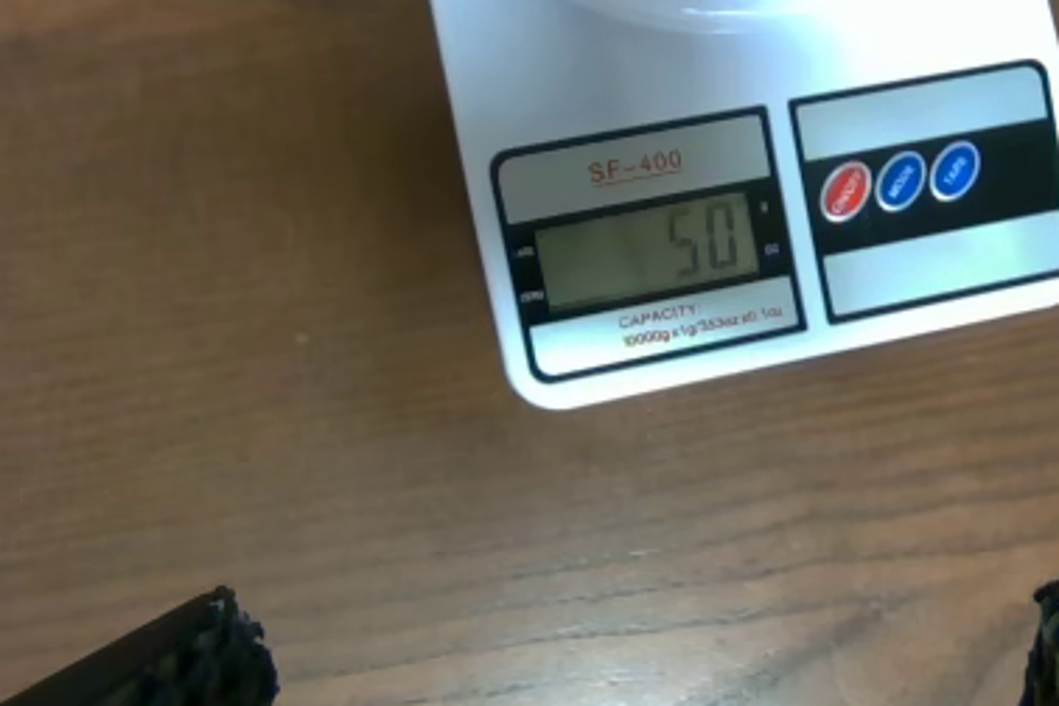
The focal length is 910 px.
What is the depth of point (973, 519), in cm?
23.8
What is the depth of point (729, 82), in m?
0.218
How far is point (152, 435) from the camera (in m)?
0.218
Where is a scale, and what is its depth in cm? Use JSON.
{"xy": [755, 82], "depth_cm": 21.9}
